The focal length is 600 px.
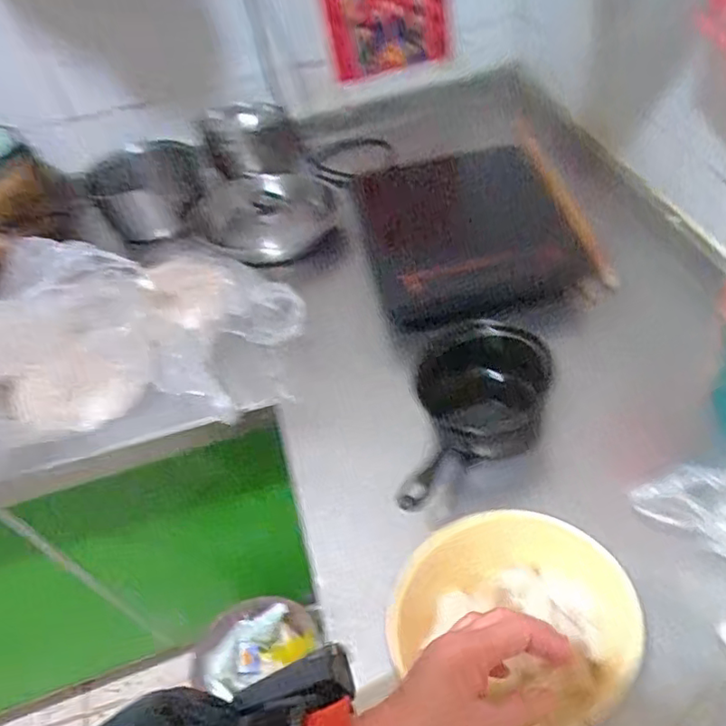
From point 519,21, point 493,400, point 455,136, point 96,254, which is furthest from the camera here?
point 455,136

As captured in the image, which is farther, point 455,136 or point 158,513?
point 455,136

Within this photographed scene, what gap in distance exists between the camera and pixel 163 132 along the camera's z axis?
113.7cm

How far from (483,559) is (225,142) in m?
0.888

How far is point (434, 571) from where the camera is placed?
47.6 cm

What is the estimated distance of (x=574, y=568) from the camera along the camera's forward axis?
18.02 inches

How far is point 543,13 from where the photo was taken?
3.825 feet

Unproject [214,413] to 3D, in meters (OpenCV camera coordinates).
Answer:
(-0.170, 0.067, 0.745)

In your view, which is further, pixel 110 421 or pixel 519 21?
pixel 519 21

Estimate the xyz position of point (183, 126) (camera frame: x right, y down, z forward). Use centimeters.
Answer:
(-28.0, -37.2, 112.3)

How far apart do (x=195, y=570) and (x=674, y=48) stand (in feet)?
3.710

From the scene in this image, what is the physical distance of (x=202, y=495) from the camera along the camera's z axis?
0.971 metres

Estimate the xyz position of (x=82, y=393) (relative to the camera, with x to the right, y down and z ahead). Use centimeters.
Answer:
(-32.8, 4.6, 78.3)

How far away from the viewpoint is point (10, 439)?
0.772 metres

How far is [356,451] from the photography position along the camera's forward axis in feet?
2.842

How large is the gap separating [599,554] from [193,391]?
1.719 feet

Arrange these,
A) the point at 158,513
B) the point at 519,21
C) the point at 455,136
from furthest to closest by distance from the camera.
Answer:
the point at 455,136
the point at 519,21
the point at 158,513

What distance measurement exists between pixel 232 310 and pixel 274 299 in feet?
0.217

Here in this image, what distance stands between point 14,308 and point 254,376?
1.004 feet

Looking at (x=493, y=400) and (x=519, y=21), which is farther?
(x=519, y=21)

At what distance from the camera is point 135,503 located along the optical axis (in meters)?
0.957

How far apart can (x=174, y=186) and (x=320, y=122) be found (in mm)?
271

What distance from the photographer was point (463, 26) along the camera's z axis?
3.804ft
